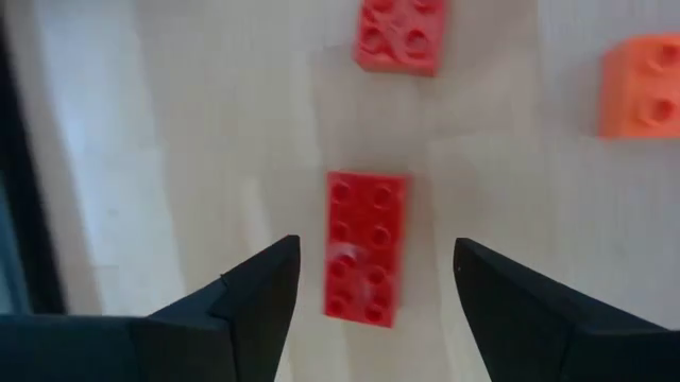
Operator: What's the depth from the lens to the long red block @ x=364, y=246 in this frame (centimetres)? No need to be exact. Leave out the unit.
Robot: 14
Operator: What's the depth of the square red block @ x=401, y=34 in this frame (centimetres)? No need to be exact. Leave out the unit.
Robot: 13
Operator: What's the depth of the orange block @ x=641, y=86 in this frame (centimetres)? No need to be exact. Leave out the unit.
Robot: 11
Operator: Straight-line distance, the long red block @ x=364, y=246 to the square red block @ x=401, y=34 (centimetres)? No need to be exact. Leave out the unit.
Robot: 8
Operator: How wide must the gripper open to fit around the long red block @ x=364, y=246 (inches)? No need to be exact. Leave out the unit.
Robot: 1
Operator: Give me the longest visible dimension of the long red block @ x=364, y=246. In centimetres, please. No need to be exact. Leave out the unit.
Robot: 6
